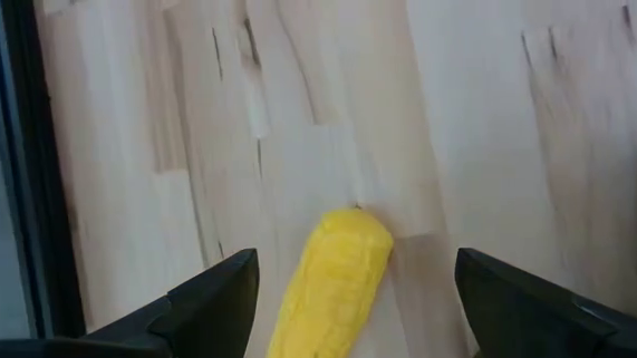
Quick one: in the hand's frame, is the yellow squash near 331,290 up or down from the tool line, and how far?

down by 1.0 in

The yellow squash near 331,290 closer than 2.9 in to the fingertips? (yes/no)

yes

